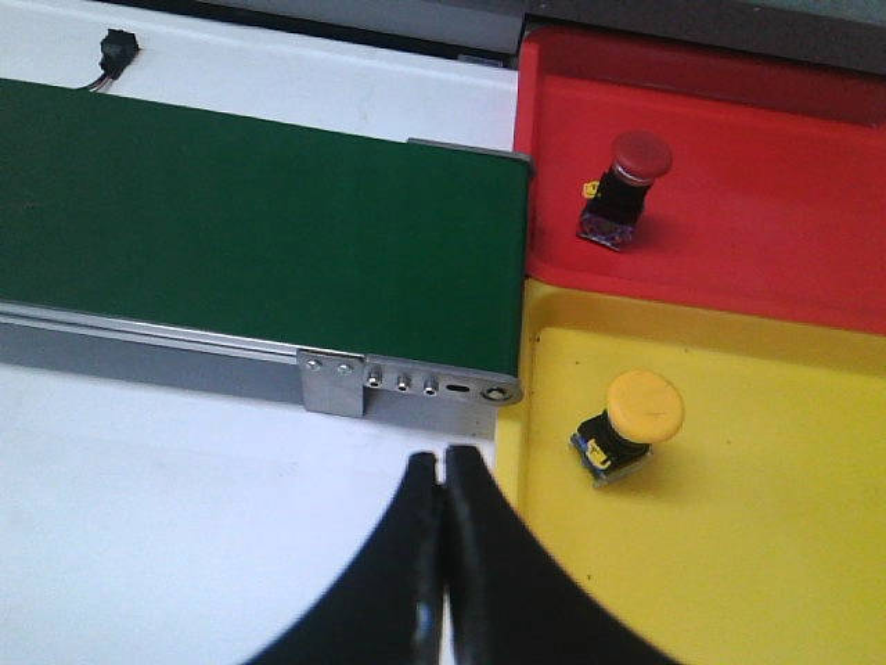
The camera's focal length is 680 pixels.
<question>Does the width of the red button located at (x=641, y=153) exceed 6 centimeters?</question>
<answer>No</answer>
